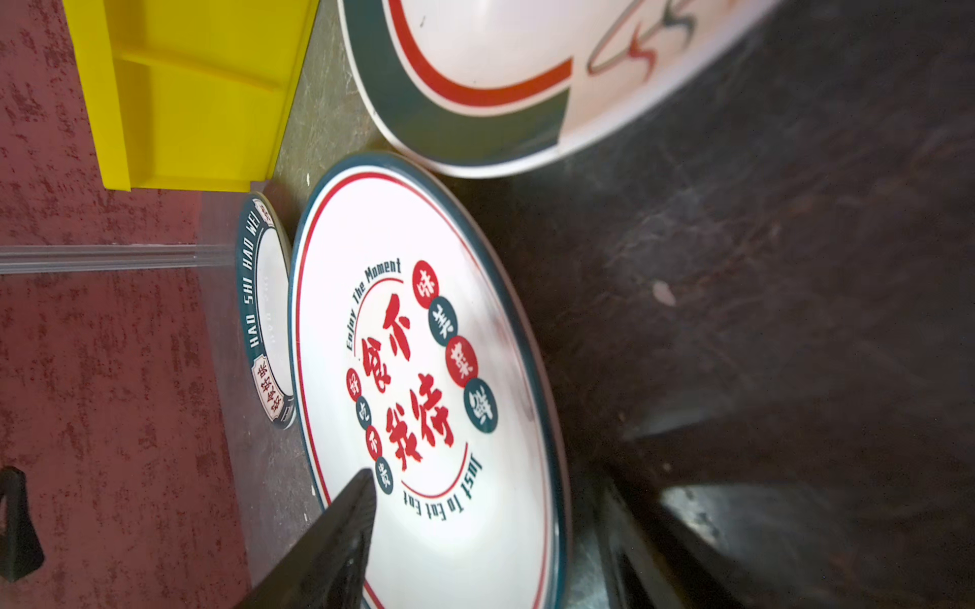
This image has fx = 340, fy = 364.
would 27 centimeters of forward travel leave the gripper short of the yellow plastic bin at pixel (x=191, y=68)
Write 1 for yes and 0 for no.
0

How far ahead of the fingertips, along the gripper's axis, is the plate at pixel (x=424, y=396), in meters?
About 0.049 meters.

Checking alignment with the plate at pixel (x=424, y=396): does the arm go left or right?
My answer: left.

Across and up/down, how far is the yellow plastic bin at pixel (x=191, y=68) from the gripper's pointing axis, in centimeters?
You'd move 15.9 centimeters to the left and 10.9 centimeters up.

